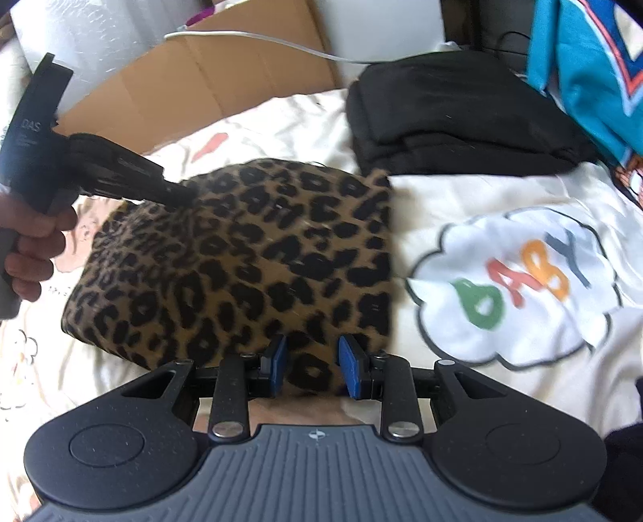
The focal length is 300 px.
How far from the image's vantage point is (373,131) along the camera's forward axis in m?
0.280

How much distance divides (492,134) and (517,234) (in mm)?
115

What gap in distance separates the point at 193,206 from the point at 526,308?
0.267 meters

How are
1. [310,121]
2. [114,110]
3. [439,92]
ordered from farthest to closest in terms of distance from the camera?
[114,110]
[310,121]
[439,92]

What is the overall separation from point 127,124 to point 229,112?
11.74 inches

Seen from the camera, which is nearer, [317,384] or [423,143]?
[317,384]

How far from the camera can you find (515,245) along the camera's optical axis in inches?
7.16

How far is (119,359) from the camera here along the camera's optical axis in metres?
0.206

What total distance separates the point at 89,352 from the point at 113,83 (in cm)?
63.6

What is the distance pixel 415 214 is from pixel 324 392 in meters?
0.156

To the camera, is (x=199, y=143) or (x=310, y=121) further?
(x=199, y=143)

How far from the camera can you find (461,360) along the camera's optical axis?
0.150 m

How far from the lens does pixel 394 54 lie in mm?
396

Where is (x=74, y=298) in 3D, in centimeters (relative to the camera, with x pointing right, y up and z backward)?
(-26.4, -2.5, -24.7)

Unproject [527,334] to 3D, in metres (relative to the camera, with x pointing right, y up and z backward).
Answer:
(0.122, -0.034, -0.144)

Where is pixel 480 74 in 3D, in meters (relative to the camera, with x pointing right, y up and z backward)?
(0.222, 0.277, -0.302)

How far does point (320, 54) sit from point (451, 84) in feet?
0.765

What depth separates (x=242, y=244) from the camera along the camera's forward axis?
0.689 ft

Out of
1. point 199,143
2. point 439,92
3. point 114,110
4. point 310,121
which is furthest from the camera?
point 114,110

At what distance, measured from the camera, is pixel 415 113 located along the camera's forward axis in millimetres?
257

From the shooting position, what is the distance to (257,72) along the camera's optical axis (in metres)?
0.442

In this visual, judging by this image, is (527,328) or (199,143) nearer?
(527,328)

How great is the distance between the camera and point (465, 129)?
23.4 centimetres
